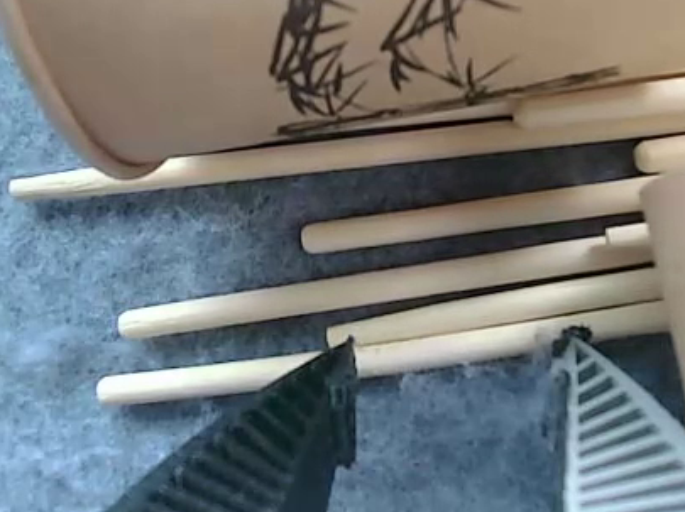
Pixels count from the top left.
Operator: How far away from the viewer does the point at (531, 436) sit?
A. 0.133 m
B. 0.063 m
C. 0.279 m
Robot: A
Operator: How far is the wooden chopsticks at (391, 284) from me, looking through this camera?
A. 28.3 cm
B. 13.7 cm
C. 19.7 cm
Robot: B
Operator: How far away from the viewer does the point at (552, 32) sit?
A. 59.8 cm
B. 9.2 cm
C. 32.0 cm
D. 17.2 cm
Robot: B
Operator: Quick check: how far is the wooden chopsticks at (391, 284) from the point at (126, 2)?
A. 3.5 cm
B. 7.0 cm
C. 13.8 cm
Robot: B
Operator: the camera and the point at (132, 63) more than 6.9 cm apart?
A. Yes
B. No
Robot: A
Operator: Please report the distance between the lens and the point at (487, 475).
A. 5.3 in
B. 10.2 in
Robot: A
